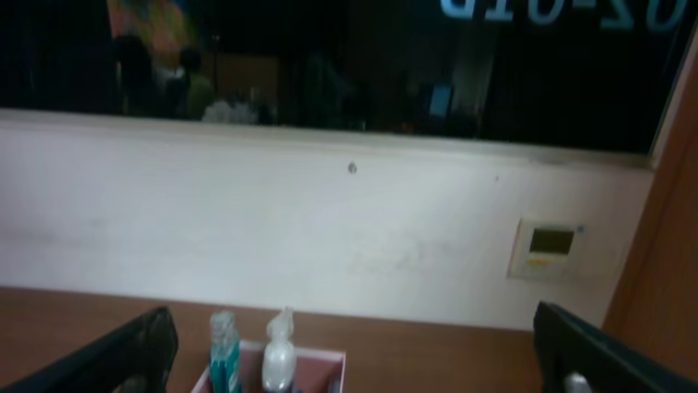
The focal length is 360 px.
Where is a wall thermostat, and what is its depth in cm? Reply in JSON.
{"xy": [549, 243], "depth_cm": 70.4}
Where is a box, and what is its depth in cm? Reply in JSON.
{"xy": [319, 364], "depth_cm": 55.0}
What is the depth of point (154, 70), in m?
0.677
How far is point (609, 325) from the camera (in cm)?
74.8
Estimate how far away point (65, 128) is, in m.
0.687
